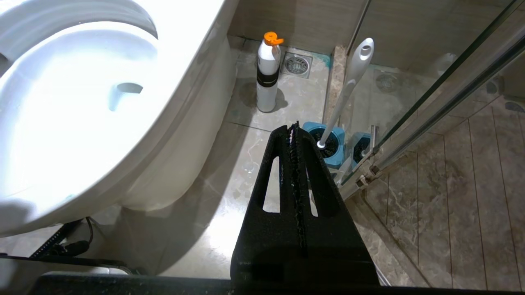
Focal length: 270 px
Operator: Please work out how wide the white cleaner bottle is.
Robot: About 5.5 centimeters
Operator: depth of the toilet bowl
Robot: About 55.9 centimeters
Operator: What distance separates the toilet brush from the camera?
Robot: About 58.6 centimeters
